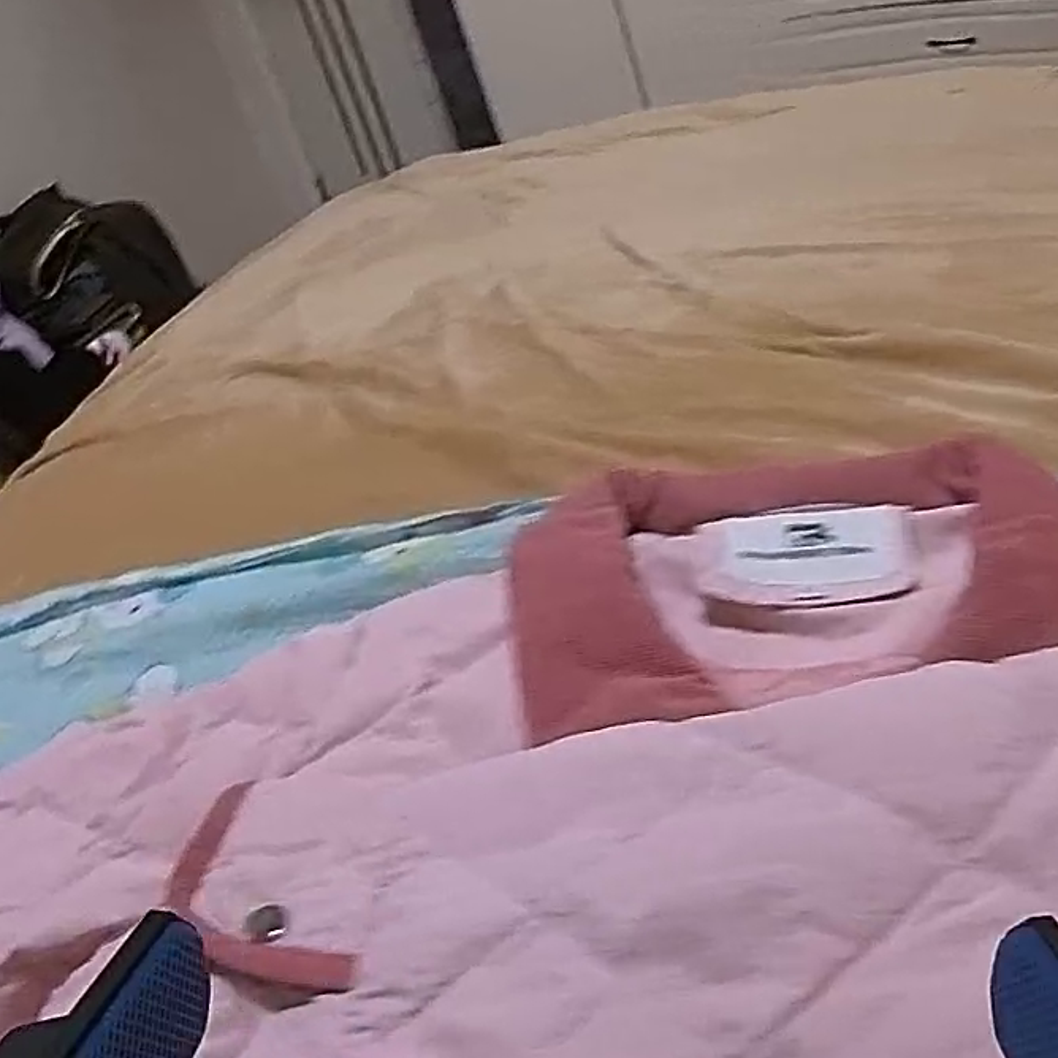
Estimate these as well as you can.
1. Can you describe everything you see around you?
A pink quilted garment with a darker, reddish-pink collar and a white neck label lies in front of my two blue-and-black gripper fingers. Under it is a light blue patterned fabric, and beyond that is a bed with a tan cover. In the background there are pale walls or furniture, and a dark pile of things sits on the left.
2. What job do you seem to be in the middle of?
I seem to be handling or folding a piece of clothing laid out on a bed.
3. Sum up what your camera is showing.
It shows a pink quilted garment with a reddish collar lying on a bed with a tan cover, with the tips of my gripper at the bottom.
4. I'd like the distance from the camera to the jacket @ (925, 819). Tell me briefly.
About 24.9 cm from the camera.
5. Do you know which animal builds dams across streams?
The beaver.
